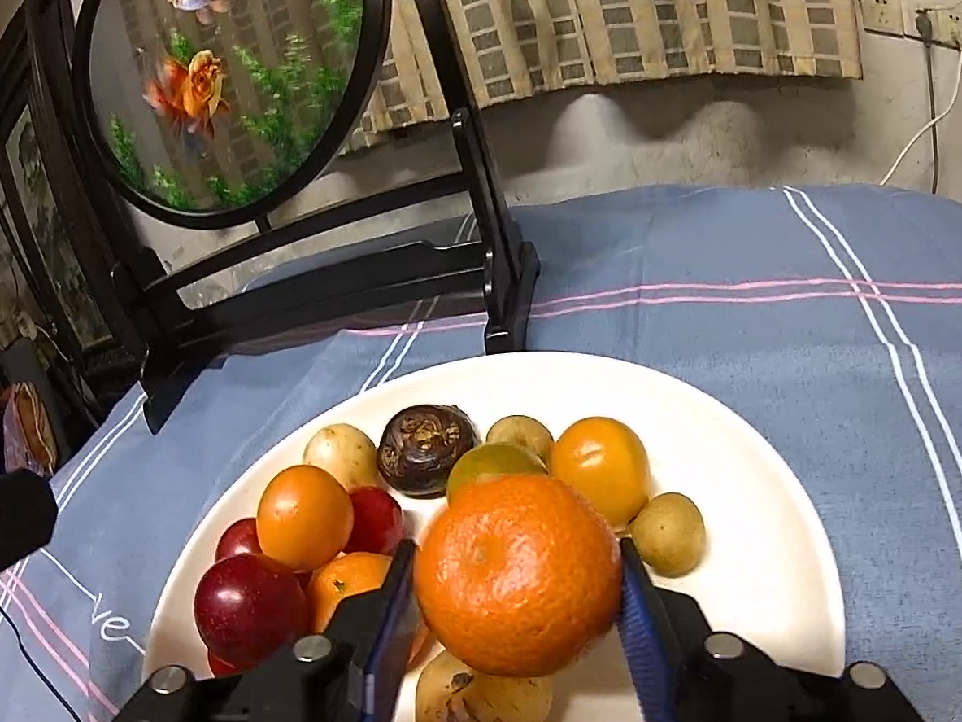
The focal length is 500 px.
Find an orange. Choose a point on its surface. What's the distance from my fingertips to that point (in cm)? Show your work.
Where the fingertips would meet: at (523, 563), depth ≈ 12.9 cm
Orange: at (518, 567), depth ≈ 9.8 cm
Ahead = object depth − fingertip depth = 9.8 − 12.9 = -3.1 cm
Right of the fingertips ≈ -0.1 cm
Down from the fingertips ≈ -0.8 cm
Total distance = √(ahead² + right² + down²) = √((-3.1)² + (-0.1)² + (-0.8)²) = 3.2 cm
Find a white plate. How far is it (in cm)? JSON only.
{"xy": [767, 578], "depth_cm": 13.5}
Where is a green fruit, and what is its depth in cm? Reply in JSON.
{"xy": [668, 531], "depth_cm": 15.3}
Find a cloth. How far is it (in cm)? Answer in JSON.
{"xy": [820, 317], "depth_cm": 22.7}
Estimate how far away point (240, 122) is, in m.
0.26
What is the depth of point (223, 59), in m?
0.23
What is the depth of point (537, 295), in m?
0.33
